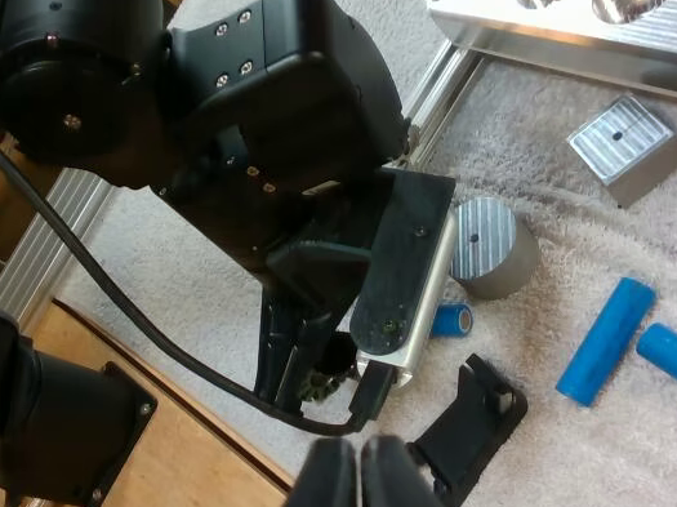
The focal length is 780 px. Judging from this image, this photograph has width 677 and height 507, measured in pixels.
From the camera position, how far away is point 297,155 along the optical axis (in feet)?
1.020

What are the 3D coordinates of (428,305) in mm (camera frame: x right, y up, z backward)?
(37, -21, -324)

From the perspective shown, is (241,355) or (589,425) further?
(241,355)

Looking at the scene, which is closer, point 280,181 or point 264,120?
point 264,120

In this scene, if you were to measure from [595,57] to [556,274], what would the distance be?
0.115 m

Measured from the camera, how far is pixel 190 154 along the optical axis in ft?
1.004

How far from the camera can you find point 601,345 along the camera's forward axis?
382mm

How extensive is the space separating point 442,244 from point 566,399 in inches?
4.73

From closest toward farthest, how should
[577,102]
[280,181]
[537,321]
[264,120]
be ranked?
1. [264,120]
2. [280,181]
3. [537,321]
4. [577,102]

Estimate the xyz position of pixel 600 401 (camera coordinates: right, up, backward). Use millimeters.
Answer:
(127, -72, -385)

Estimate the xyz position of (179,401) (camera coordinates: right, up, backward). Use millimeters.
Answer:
(-115, -108, -567)

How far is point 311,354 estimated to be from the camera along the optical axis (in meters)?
0.374

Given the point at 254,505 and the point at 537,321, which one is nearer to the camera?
the point at 537,321

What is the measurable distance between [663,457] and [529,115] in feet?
0.713

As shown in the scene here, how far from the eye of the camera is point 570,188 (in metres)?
0.443

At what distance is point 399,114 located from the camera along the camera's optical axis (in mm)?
339

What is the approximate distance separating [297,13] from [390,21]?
0.340 meters

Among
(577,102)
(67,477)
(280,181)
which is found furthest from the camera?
(67,477)

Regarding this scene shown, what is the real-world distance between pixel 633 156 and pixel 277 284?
186 mm

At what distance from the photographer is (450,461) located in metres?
0.403

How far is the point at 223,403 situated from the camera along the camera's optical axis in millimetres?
537

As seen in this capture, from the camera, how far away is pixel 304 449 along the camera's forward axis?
478 mm

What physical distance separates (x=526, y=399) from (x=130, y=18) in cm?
26.7
